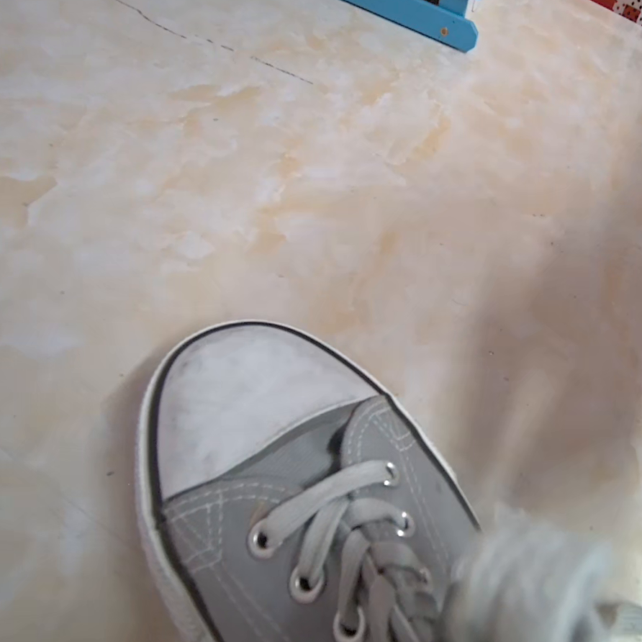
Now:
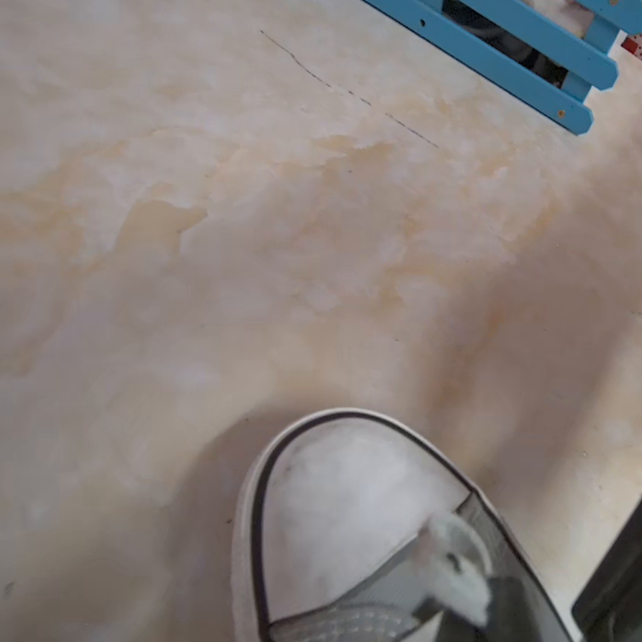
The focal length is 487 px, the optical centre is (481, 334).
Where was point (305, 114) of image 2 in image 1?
[160, 69]
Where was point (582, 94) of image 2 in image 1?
[461, 7]
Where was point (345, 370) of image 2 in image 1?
[227, 312]
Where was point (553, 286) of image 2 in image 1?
[447, 201]
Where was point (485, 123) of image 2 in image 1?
[363, 53]
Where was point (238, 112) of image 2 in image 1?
[82, 77]
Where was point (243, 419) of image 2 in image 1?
[117, 375]
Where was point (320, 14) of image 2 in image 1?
out of view
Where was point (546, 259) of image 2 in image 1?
[439, 177]
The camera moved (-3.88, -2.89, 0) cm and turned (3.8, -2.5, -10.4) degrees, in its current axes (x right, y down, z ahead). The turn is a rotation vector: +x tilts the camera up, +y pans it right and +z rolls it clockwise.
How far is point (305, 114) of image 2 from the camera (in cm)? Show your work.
Same point in image 1: (160, 69)
Lens distortion: small, but non-square pixels can throw off triangulation
Depth ≈ 30.5 cm
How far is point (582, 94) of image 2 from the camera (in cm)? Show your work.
Same point in image 1: (461, 7)
Lens distortion: small, but non-square pixels can throw off triangulation
Depth ≈ 38.8 cm
